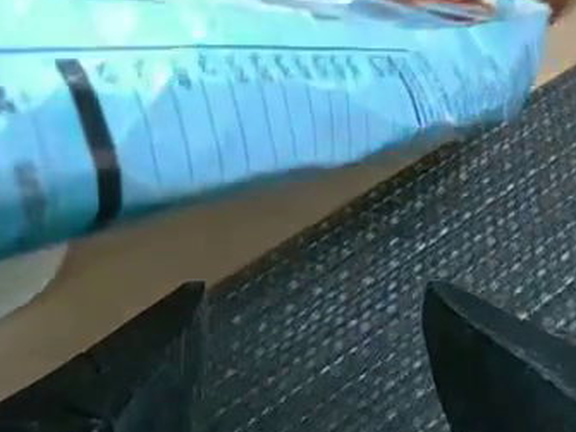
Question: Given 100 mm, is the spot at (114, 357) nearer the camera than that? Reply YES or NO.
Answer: YES

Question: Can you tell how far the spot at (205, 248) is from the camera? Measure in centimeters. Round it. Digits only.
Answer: 18

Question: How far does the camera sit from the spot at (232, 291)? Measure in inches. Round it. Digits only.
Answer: 7

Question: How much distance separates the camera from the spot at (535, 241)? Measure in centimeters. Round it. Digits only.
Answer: 18

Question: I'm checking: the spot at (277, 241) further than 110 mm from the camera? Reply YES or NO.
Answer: YES

